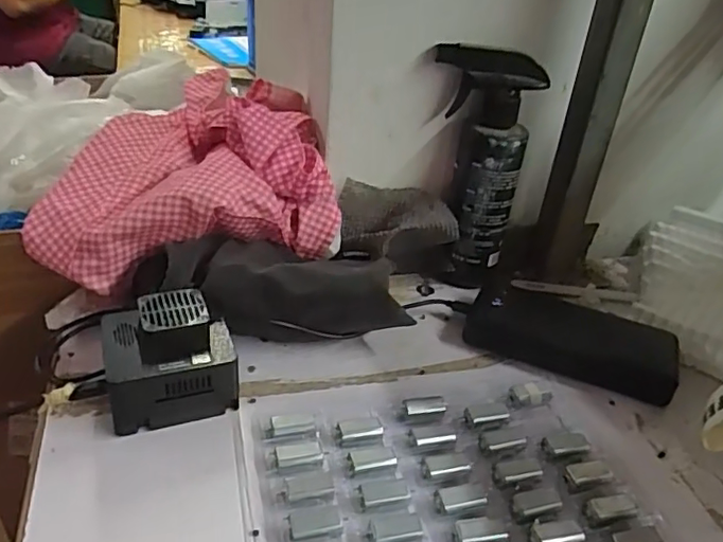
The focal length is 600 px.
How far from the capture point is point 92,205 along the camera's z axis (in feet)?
1.501

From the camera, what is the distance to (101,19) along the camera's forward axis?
2154mm

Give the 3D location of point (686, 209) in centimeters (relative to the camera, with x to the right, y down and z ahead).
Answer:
(33.3, -6.4, 61.9)

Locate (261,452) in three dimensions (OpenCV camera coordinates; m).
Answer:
(-0.061, 0.111, 0.367)

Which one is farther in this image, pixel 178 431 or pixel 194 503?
pixel 178 431

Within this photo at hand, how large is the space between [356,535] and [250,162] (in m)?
0.296

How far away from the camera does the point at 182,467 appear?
1.183ft

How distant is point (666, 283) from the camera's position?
0.542 meters

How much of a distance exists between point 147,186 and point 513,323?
31.4cm

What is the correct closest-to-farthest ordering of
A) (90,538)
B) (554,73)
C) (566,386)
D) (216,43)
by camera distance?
(90,538), (566,386), (554,73), (216,43)

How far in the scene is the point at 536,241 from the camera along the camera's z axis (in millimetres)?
566

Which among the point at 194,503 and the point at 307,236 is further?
the point at 307,236

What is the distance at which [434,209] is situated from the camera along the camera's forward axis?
0.518 metres

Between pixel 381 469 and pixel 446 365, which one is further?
pixel 446 365

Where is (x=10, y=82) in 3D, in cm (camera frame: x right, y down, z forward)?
(-40.2, -21.6, 69.0)

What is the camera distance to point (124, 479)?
0.350 meters

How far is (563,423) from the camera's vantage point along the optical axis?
409 millimetres

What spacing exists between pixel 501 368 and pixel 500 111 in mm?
209

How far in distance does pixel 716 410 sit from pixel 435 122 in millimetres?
300

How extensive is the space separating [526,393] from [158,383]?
9.77 inches

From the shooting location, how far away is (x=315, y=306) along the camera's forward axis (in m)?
0.437

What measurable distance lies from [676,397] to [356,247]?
27.2 cm

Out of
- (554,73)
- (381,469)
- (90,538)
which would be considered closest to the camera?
(90,538)
